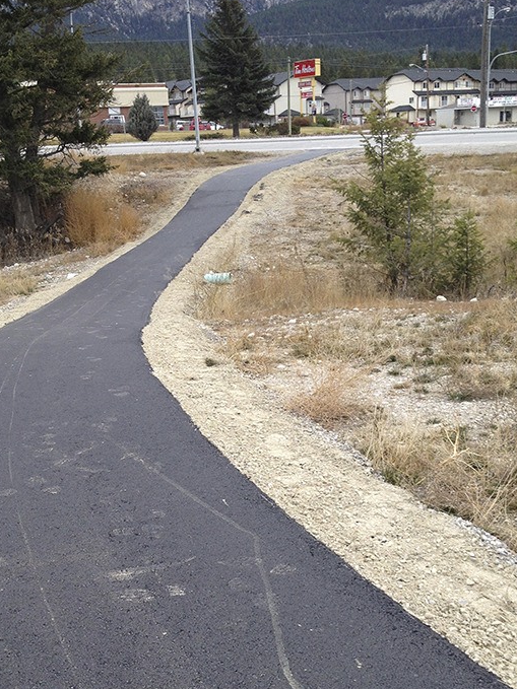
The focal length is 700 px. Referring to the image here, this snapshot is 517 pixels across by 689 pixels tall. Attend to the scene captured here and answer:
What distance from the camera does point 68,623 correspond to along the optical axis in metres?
3.42

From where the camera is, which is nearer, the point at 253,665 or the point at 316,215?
the point at 253,665

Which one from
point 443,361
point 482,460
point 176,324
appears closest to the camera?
point 482,460

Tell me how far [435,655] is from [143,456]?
2.94 m

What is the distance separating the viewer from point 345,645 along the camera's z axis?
3.21 meters

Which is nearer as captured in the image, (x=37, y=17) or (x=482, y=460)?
(x=482, y=460)

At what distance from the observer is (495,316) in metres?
9.55

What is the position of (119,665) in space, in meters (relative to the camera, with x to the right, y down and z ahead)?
(-0.63, 1.46, 3.11)

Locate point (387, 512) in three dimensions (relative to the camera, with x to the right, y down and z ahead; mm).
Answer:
(840, 1099, 4520)

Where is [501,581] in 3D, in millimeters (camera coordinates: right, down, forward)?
(1317, 1289, 3741)

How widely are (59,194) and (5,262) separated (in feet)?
10.8

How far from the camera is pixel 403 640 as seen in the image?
3262 millimetres

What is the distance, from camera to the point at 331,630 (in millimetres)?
3330

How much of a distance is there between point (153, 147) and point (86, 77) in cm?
2316

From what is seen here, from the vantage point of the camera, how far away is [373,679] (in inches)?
118

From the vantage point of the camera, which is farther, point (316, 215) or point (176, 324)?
point (316, 215)

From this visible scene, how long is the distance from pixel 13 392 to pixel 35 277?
9.05 m

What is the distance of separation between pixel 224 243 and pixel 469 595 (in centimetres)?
1496

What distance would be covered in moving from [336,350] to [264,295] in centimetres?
418

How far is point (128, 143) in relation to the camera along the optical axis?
47692 mm

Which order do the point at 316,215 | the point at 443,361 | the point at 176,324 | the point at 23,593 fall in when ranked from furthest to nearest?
the point at 316,215 → the point at 176,324 → the point at 443,361 → the point at 23,593

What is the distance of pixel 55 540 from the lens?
421 centimetres

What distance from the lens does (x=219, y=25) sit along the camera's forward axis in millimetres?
60431
